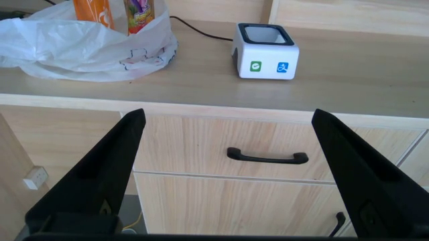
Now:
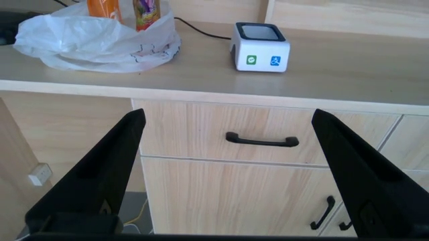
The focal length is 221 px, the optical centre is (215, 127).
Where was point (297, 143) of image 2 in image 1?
[306, 160]
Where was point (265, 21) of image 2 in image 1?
[270, 20]
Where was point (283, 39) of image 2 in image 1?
[291, 42]
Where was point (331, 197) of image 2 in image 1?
[341, 213]
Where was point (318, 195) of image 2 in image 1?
[327, 211]
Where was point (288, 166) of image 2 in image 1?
[295, 182]
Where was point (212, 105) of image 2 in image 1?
[212, 119]
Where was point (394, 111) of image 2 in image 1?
[417, 125]
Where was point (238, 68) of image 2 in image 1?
[241, 75]
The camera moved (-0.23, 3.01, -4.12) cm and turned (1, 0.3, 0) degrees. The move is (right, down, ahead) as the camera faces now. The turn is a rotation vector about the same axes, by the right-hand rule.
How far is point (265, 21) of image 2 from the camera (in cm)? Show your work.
Match in image 1: (270, 20)
Lens distortion: small
With the camera's turn undone = (270, 20) rotated by (-1, -0.3, 0) degrees = (268, 25)
Disparity in y = 25 - 21 = 4 px, too small to triangulate
Estimated depth ≈ 65.0 cm
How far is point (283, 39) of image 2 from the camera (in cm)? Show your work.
Match in image 1: (291, 42)
Lens distortion: small
With the camera's turn undone = (291, 42) rotated by (-1, -0.3, 0) degrees = (289, 47)
Disparity in y = 47 - 39 = 8 px, too small to triangulate
Estimated depth ≈ 41.2 cm
